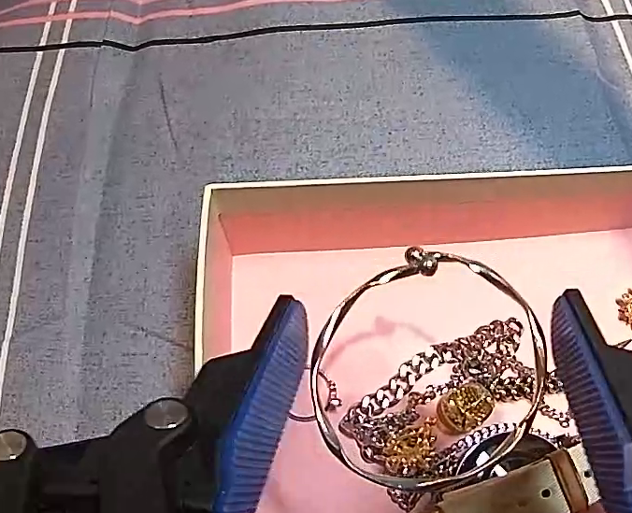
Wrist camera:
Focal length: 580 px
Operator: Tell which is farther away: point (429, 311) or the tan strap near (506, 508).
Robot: Point (429, 311).
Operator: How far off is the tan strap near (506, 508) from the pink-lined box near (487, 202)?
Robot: 10.3 centimeters.
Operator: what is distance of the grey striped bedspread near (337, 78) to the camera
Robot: 25.3 centimeters.
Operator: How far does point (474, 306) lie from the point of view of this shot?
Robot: 20.6 centimeters.
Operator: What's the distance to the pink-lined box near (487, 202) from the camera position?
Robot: 18.7 centimeters.
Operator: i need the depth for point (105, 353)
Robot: 20.9 centimeters.
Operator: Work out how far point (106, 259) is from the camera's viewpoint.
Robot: 22.6 centimeters.
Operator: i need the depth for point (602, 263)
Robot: 21.0 centimeters.
